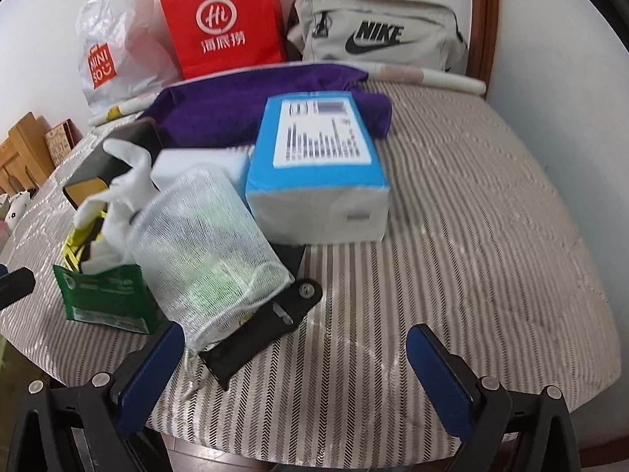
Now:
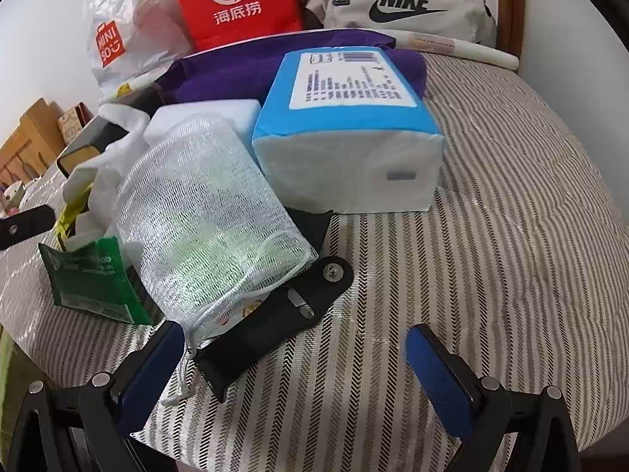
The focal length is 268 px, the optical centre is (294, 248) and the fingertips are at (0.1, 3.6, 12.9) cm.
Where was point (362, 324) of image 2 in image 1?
[329, 328]
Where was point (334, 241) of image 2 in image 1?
[307, 267]
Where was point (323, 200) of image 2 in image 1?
[299, 235]
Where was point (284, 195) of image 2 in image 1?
[269, 232]
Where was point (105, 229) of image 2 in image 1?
[120, 255]
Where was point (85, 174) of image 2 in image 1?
[95, 205]
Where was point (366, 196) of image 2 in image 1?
[331, 231]
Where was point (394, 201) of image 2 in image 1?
[353, 234]
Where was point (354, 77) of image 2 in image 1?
[324, 132]
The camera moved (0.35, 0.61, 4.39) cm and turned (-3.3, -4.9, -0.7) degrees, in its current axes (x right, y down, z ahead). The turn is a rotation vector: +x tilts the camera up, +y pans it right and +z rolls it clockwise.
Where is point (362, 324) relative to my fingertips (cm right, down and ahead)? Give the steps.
In image 1: (329, 328)
Lens distortion: too large to triangulate
Estimated depth ≈ 11.8 cm
Right of the camera ≈ 3.1 cm
Down from the camera ≈ 3.5 cm
From the fingertips = (right, down, depth) - fingertips = (3.1, 3.5, 11.8) - (0.1, 3.6, 12.9) = (3.0, -0.1, -1.1) cm
Would the fingertips close on that exact spot? maybe
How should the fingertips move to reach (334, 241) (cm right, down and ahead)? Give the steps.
In image 1: (307, 267)
Lens distortion: too large to triangulate
Estimated depth ≈ 14.5 cm
Right of the camera = (x - centre x) * depth / focal length = (334 - 294) * 14.5 / 268 = 2.2 cm
Down from the camera = (y - centre y) * depth / focal length = (241 - 248) * 14.5 / 268 = -0.4 cm
From the fingertips = (right, down, depth) - fingertips = (2.2, -0.4, 14.5) - (0.1, 3.6, 12.9) = (2.1, -4.0, 1.6) cm
Would the fingertips close on that exact spot? no
